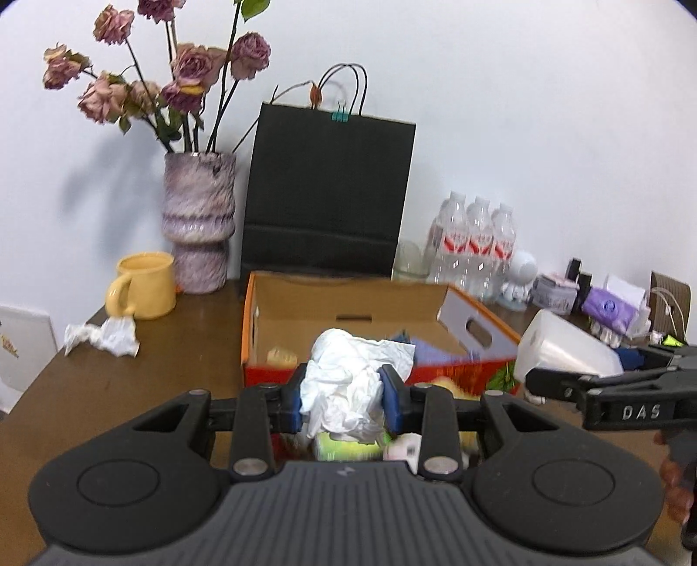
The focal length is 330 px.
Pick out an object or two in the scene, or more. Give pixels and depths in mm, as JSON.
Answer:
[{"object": "crumpled white tissue", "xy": [348, 383], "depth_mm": 132}, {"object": "table", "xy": [174, 348], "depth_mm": 369}, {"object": "yellow mug", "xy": [143, 285], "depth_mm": 398}, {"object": "cardboard box", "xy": [348, 296], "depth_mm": 504}]

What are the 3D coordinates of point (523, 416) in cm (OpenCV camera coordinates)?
(5.1, 3.6, 7.9)

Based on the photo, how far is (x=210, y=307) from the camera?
0.491m

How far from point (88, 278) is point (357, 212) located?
62.8cm

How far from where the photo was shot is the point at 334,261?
1.758ft

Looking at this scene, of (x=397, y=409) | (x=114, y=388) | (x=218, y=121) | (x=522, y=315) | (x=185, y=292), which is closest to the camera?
(x=397, y=409)

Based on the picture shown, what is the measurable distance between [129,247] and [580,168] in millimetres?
1099

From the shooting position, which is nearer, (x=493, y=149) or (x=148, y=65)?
(x=148, y=65)

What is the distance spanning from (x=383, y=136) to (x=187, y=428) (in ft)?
1.636

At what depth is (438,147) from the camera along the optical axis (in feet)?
1.948

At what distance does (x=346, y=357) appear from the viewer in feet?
0.470

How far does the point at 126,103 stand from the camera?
0.326 meters

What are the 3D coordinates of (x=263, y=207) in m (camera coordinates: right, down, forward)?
(-0.132, -0.133, 0.486)

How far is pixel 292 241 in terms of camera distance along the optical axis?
51.5 centimetres

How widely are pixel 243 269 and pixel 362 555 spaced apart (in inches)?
20.15

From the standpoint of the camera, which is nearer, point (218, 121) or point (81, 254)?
point (218, 121)

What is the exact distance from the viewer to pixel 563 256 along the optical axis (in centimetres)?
73.8

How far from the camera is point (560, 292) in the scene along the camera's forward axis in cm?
68.2
